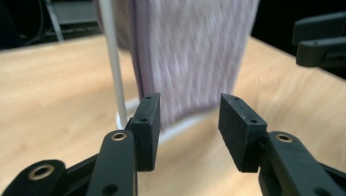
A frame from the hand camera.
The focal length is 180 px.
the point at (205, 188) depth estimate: 19 centimetres
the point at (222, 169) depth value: 20 centimetres
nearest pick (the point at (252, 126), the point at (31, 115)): the point at (252, 126)
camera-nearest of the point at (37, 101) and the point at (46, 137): the point at (46, 137)
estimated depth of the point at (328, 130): 26 centimetres
